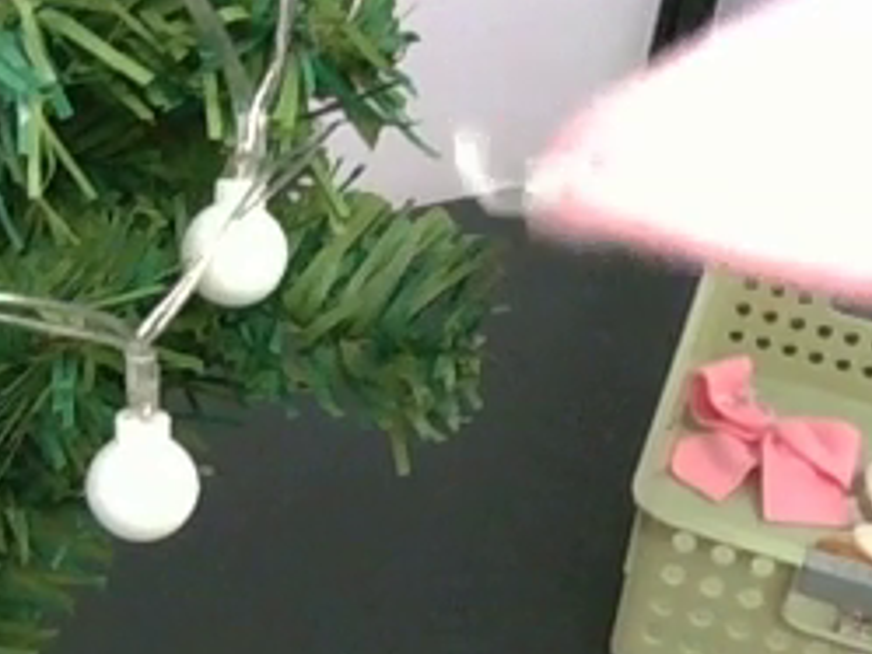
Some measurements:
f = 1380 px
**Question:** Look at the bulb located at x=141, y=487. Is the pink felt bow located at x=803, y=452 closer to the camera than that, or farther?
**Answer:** Farther

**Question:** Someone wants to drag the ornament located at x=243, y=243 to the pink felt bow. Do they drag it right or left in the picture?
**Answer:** Right

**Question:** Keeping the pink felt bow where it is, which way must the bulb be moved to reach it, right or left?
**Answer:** Right

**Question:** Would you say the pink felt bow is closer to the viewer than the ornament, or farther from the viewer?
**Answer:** Farther

